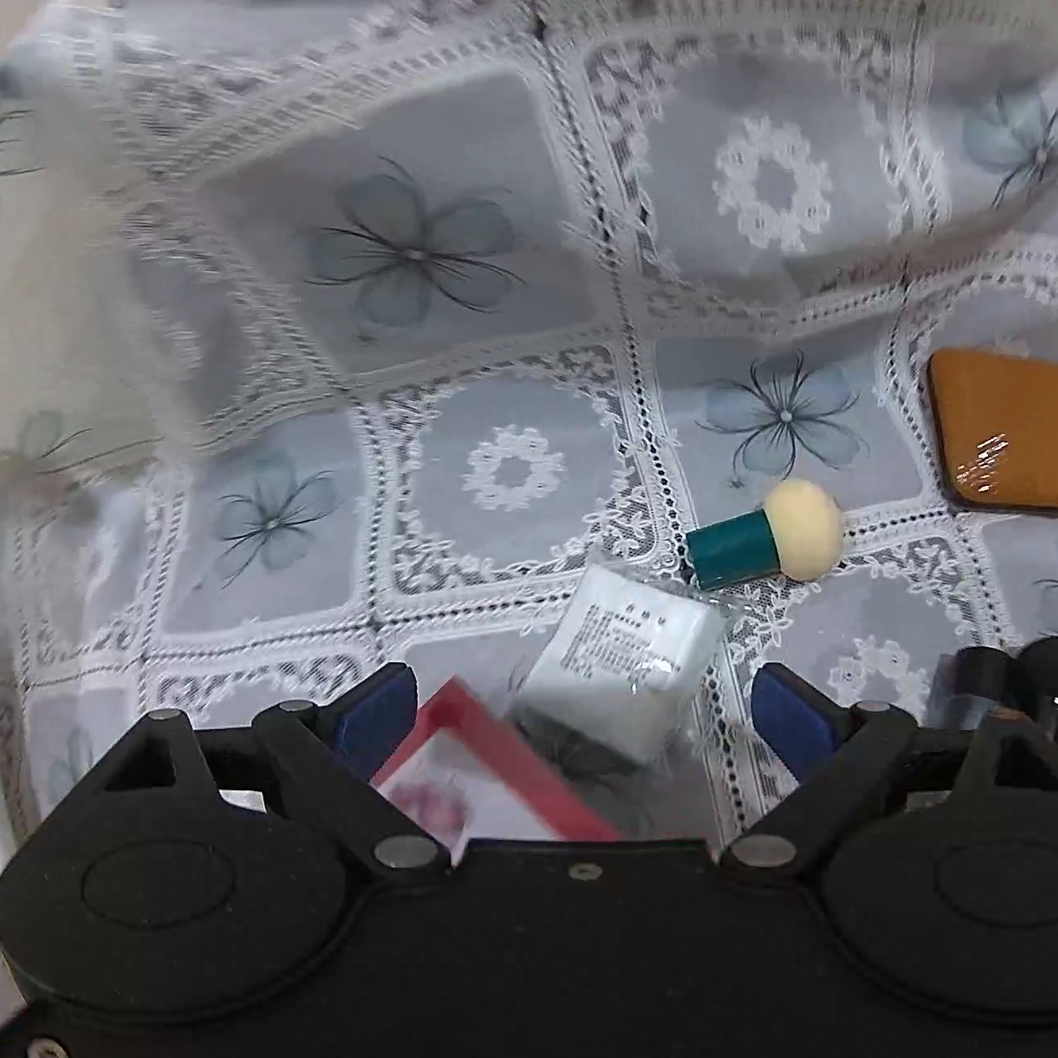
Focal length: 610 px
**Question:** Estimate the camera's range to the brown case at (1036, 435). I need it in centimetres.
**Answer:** roughly 21.4 centimetres

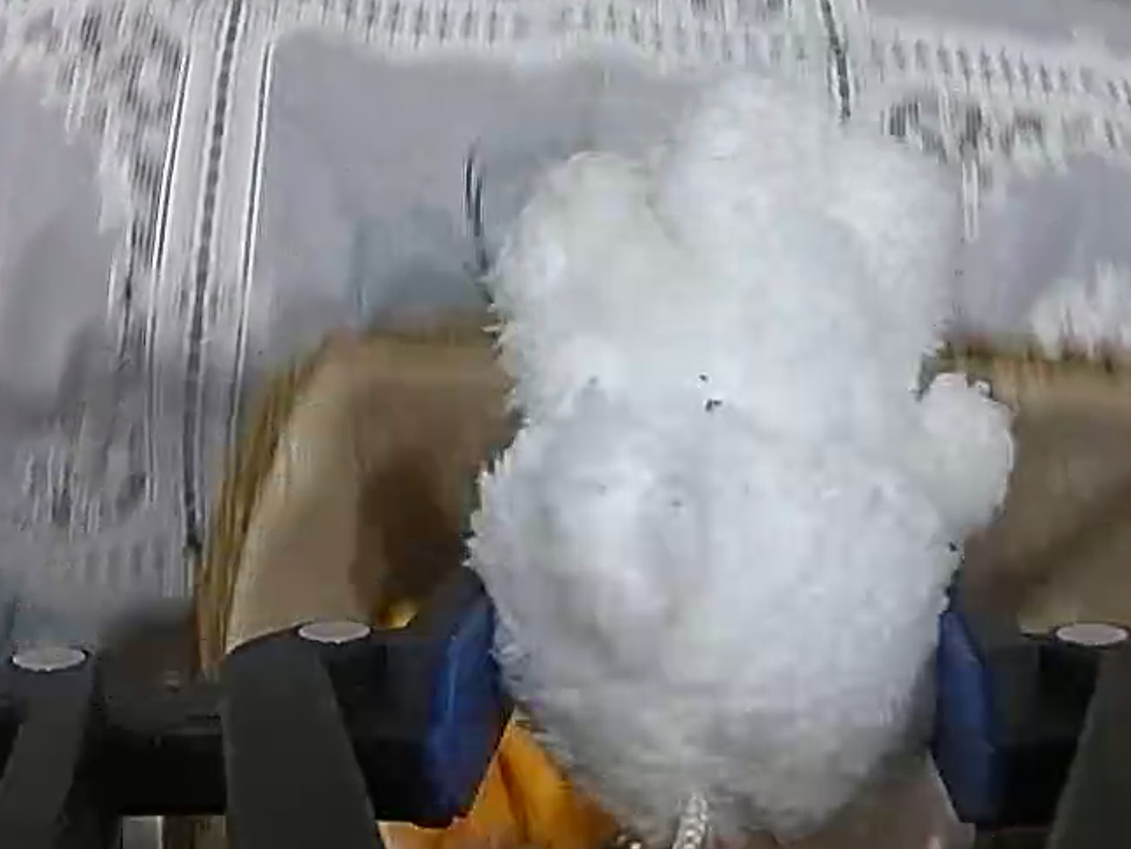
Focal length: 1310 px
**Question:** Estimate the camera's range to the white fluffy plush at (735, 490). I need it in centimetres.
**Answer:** roughly 12.6 centimetres

